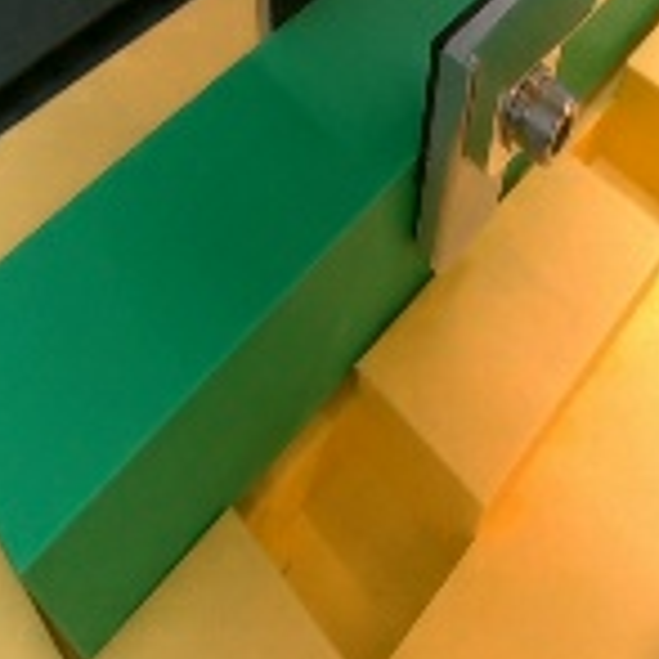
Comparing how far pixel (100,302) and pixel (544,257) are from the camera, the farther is pixel (544,257).
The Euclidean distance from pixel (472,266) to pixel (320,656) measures 7 cm.
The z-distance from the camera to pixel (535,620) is 13 cm.
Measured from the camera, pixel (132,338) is 10 cm away.
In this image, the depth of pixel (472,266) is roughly 15 cm.
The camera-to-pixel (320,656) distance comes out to 12 cm.
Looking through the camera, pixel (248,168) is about 12 cm away.
